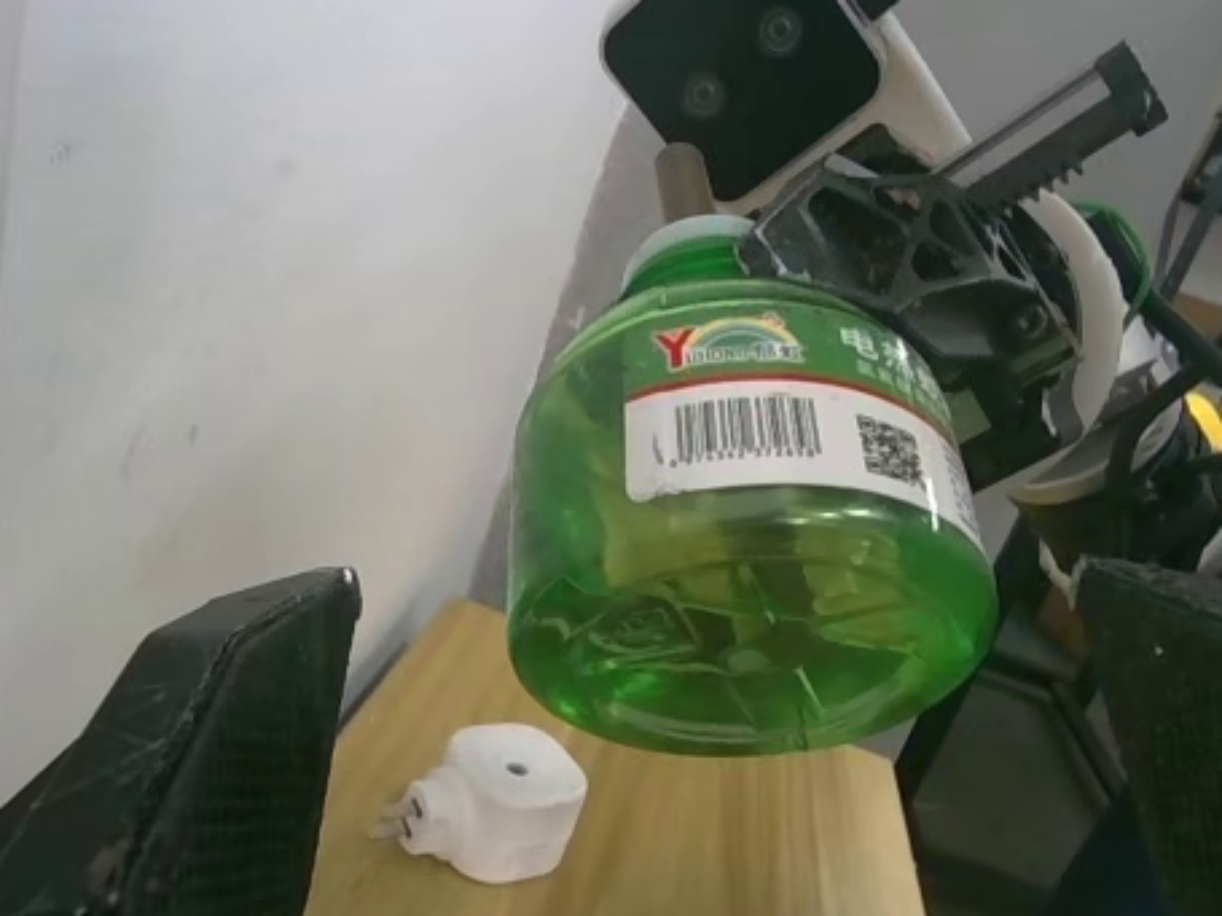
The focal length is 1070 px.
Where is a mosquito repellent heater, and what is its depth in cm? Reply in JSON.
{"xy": [487, 801], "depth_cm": 42.3}
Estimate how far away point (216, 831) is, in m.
0.069
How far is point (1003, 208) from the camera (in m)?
0.166
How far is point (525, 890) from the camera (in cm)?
42.8
